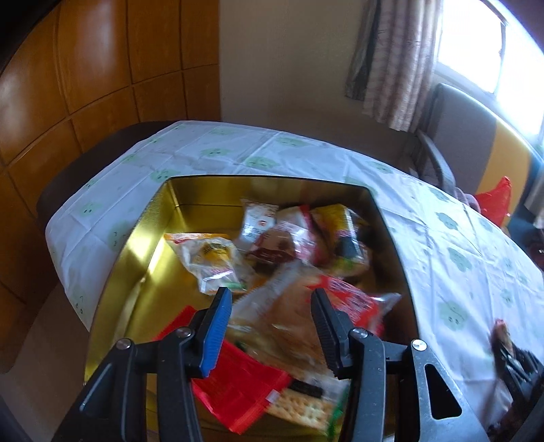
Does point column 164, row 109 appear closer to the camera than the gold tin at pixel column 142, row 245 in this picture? Nope
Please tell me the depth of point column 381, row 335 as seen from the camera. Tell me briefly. Approximately 6.9 inches.
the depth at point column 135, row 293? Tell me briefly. Roughly 7.6 inches.
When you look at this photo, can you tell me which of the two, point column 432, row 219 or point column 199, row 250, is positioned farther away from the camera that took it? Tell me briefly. Point column 432, row 219, by depth.
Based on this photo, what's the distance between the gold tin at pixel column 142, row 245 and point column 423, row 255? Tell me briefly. ~14.9 inches
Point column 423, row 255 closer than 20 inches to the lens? Yep
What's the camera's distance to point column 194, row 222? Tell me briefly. Point column 194, row 222 sits about 10.8 inches away.
